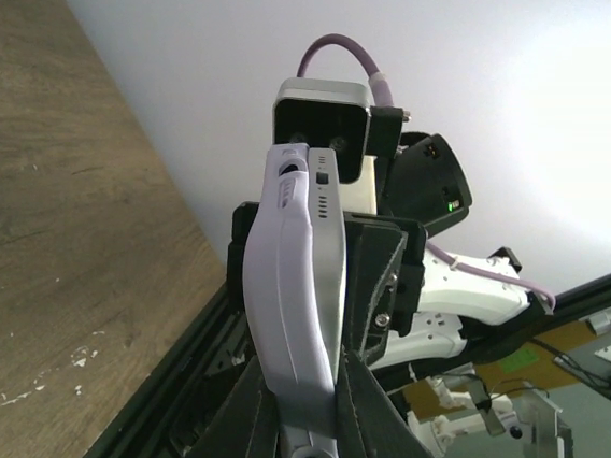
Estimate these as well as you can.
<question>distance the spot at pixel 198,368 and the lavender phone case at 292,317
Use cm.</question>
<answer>53.8</answer>
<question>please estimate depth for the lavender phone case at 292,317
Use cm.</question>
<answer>7.6</answer>
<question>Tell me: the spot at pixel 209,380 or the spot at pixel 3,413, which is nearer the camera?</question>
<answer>spot at pixel 3,413</answer>
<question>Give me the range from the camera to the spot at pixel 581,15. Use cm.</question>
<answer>64.8</answer>
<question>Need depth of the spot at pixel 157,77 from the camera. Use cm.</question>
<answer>76.0</answer>
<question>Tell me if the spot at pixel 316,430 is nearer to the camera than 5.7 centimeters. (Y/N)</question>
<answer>N</answer>
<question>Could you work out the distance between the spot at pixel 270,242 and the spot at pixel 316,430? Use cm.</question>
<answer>3.6</answer>
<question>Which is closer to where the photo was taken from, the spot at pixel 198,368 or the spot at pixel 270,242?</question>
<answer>spot at pixel 270,242</answer>
